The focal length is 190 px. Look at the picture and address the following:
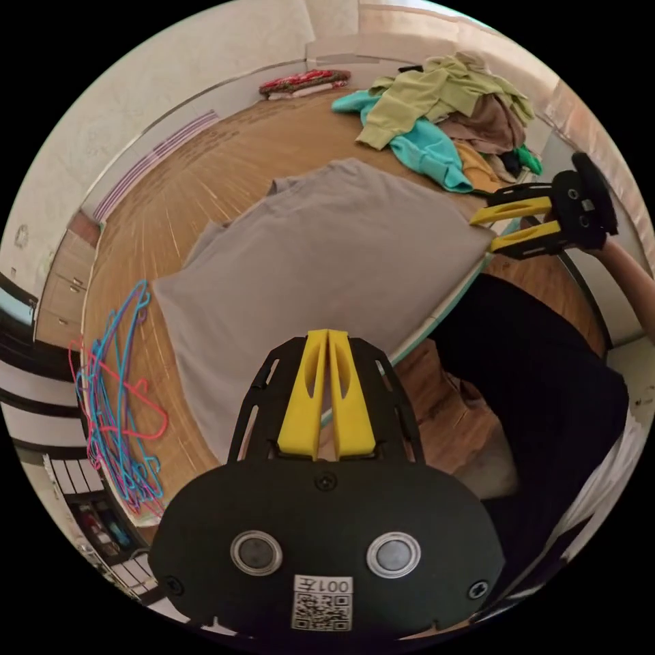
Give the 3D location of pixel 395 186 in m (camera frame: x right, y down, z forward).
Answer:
(0.113, -0.257, 0.271)

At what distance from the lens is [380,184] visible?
0.907 feet

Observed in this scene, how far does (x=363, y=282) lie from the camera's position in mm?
224

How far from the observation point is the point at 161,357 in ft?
0.80

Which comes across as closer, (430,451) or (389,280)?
(389,280)

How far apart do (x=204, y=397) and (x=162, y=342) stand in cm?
14.3

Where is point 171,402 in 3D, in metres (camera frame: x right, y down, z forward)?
(-0.245, 0.107, 0.222)

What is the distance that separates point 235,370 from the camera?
216 millimetres

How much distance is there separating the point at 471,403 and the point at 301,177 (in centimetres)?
77.6

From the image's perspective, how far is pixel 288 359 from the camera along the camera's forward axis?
3.80 inches

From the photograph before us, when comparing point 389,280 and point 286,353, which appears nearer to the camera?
point 286,353

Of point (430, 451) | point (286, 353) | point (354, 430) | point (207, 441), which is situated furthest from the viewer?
point (430, 451)

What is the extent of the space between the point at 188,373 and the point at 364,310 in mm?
256

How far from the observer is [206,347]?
0.23m

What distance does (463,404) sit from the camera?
0.65 meters

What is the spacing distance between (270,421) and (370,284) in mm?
192

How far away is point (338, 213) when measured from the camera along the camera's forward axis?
263 millimetres

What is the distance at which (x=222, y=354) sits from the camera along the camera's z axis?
22.5 cm

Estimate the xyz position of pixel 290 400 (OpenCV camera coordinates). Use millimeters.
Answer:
(-17, 28, 77)

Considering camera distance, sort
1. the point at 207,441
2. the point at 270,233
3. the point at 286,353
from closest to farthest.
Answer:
the point at 286,353 → the point at 207,441 → the point at 270,233

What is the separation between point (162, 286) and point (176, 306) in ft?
0.23

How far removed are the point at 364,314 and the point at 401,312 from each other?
4.3cm

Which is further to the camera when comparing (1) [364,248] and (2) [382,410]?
(1) [364,248]
